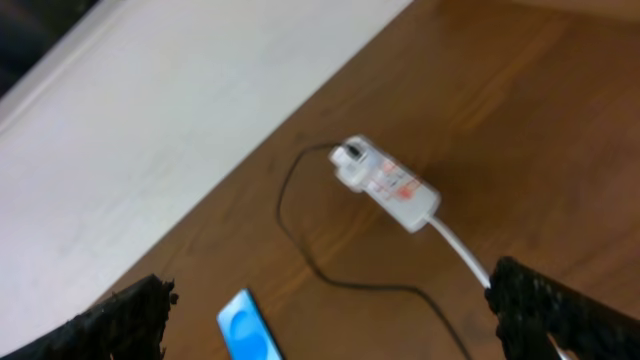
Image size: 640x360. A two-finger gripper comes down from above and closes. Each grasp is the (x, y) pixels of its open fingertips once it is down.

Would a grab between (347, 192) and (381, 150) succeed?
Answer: Yes

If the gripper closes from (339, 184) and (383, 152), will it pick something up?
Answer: Yes

